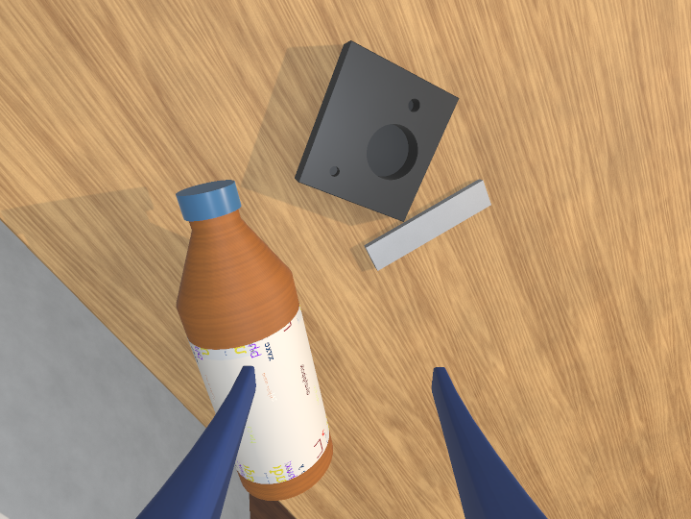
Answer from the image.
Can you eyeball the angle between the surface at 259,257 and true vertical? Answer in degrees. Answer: Around 33 deg
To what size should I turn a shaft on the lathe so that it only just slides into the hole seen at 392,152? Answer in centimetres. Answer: Around 3 centimetres
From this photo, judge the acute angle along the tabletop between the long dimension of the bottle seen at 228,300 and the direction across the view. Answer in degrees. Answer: Around 80 deg
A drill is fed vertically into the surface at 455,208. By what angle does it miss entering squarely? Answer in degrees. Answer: Around 0 deg
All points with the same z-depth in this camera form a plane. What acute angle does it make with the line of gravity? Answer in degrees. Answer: Around 65 deg
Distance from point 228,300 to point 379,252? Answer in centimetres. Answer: Around 11 centimetres
